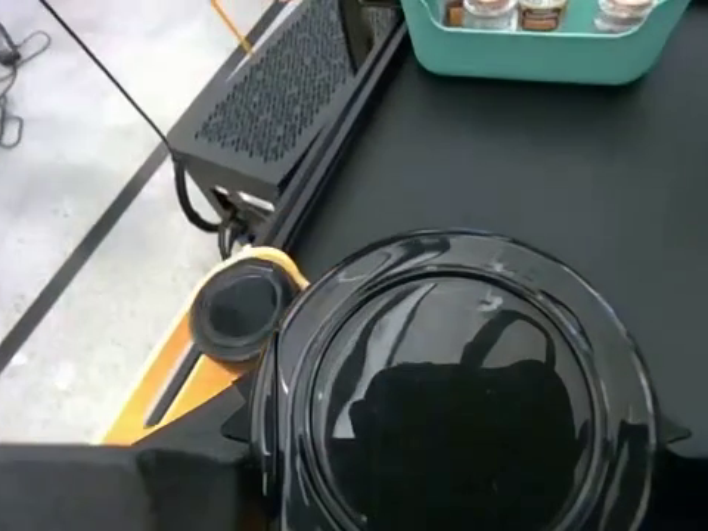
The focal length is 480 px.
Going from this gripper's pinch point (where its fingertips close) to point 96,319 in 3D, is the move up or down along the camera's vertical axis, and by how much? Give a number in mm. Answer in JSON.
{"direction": "down", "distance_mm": 130}

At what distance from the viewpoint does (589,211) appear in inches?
11.84

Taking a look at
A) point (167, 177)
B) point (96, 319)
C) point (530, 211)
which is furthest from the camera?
point (167, 177)

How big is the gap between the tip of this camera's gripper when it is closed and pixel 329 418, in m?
0.052

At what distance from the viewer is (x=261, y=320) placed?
0.185 m

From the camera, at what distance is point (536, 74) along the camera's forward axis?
344 millimetres

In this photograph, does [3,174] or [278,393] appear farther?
[3,174]

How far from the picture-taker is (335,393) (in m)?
0.061

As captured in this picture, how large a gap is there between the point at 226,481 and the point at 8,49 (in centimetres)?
282.9

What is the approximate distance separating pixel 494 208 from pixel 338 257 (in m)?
0.109

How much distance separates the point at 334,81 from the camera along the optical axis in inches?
32.41

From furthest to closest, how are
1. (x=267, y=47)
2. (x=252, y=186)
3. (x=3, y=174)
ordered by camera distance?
(x=3, y=174) → (x=267, y=47) → (x=252, y=186)

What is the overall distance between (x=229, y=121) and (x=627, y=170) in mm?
675

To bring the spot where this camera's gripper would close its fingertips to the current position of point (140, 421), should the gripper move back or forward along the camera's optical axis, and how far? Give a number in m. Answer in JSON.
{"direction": "forward", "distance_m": 0.111}

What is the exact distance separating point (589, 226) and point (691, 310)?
75 millimetres

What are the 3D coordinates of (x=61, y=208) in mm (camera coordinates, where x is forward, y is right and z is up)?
(1640, -969, 188)

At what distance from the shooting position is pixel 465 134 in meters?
0.354

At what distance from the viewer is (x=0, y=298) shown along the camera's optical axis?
1.486 meters

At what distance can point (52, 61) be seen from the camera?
213.4cm

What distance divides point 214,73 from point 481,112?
1735 mm

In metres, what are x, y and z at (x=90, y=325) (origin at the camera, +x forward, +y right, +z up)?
(1.364, -0.728, -0.166)

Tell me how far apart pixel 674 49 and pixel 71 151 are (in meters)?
1.924

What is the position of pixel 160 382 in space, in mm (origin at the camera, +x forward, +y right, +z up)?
(224, -89, -54)

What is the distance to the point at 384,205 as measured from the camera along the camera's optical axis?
33.5cm

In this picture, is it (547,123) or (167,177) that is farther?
(167,177)

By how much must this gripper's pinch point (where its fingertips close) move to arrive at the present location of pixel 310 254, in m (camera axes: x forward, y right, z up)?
(0.217, -0.046, 0.027)

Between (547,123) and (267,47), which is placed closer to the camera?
(547,123)
